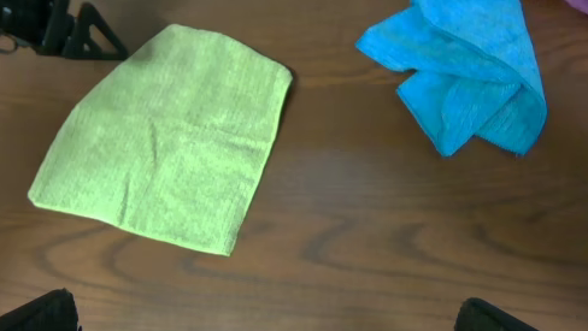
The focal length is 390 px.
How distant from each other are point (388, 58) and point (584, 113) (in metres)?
0.22

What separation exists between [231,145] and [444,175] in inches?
9.54

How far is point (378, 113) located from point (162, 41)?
0.32 meters

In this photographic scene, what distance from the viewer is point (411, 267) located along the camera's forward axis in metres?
0.40

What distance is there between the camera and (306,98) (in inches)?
19.52

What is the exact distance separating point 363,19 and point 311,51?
0.08 metres

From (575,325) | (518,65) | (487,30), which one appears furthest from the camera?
(487,30)

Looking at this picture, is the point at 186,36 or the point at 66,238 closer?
the point at 66,238

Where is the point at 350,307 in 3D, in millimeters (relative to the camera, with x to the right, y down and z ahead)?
(55, 140, 384)

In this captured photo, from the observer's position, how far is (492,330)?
8.4cm

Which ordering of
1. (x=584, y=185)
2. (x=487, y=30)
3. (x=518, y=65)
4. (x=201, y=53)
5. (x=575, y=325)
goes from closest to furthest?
(x=575, y=325), (x=584, y=185), (x=518, y=65), (x=487, y=30), (x=201, y=53)

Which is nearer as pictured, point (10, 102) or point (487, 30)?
point (487, 30)

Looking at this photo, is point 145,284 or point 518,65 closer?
point 145,284

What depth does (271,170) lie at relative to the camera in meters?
0.46

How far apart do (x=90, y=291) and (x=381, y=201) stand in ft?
1.11

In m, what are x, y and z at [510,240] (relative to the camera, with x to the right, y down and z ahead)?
(0.212, 0.074, 0.396)

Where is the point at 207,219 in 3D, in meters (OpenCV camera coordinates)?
(-0.098, 0.062, 0.437)

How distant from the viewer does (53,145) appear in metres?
0.51

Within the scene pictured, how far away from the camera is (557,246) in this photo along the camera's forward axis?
0.39 metres

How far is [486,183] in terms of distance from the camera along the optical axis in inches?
16.67

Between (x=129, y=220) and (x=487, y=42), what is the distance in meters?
0.46

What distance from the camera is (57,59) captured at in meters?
0.58

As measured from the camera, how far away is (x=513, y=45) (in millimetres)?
460
